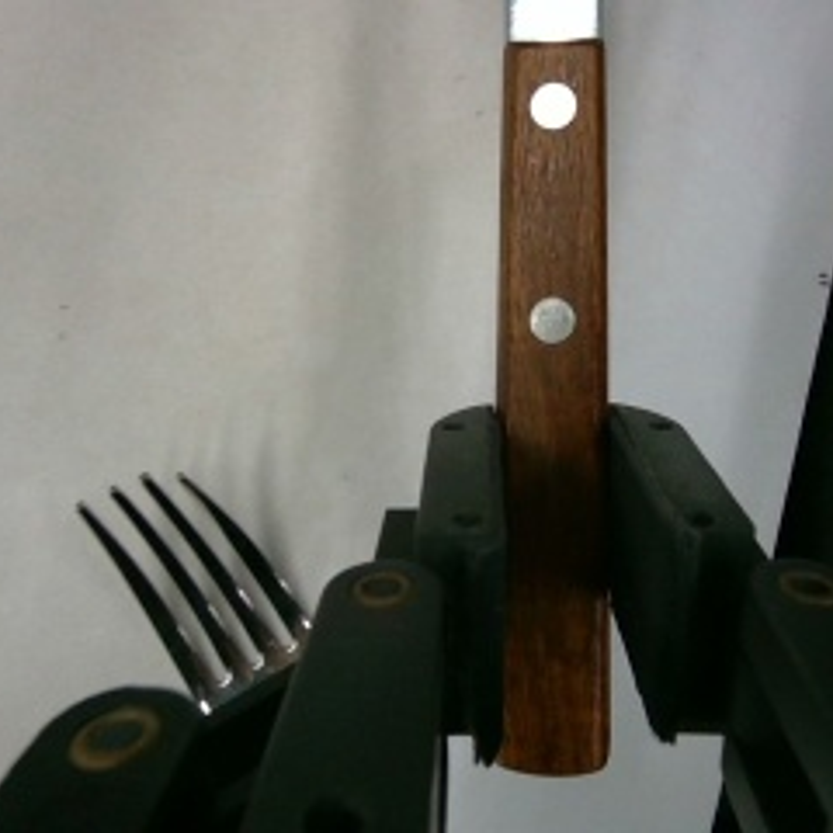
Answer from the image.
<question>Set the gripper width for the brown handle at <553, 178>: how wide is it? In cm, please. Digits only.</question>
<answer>1.2</answer>
